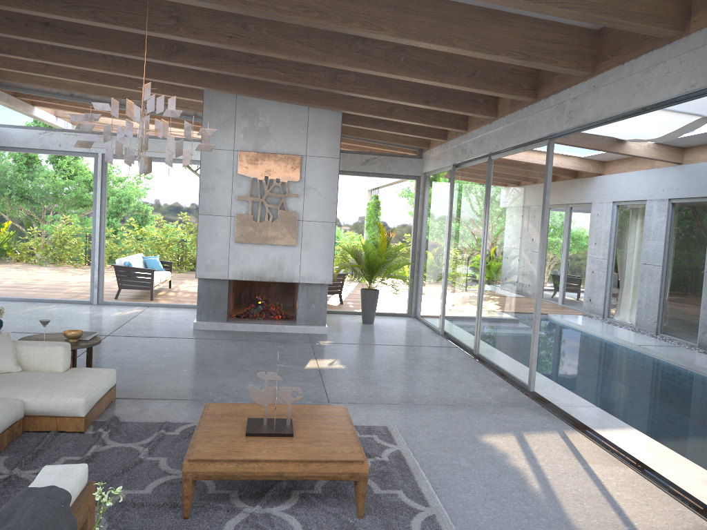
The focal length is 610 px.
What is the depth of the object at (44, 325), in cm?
566.2
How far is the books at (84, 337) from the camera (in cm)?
604.7
